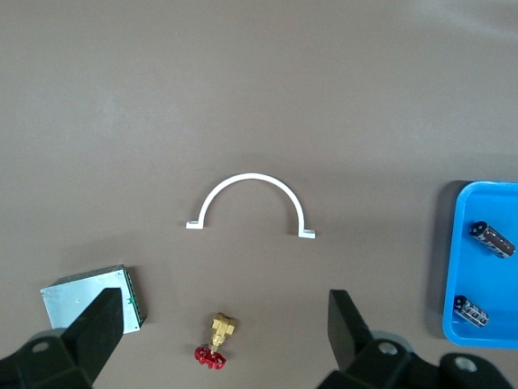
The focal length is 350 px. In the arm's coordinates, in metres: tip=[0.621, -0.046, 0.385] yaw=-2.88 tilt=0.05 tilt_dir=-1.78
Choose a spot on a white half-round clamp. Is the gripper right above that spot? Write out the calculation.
White half-round clamp: pixel (251, 176)
Going straight down, the gripper lands at: (236, 204)
Gap right in the image: about 0.024 m
Gap up in the image: about 0.045 m
Image right, in the arm's axes = (cos(yaw), sin(yaw)) = (cos(-2.88), sin(-2.88)) = (-0.966, -0.259)
Image up, in the arm's axes = (-sin(yaw), cos(yaw)) = (0.259, -0.966)
Move = gap right * image right + gap up * image up = 0.024 * (-0.966, -0.259) + 0.045 * (0.259, -0.966) = (-0.012, -0.050) m
New position = tip + move = (0.621, -0.046) + (-0.012, -0.050) = (0.609, -0.096) m
Distance to move = sqrt((-0.012)^2 + (-0.050)^2) = 0.051 m
Lined up (within 0.02 m)? 0.051 >= 0.02, so no
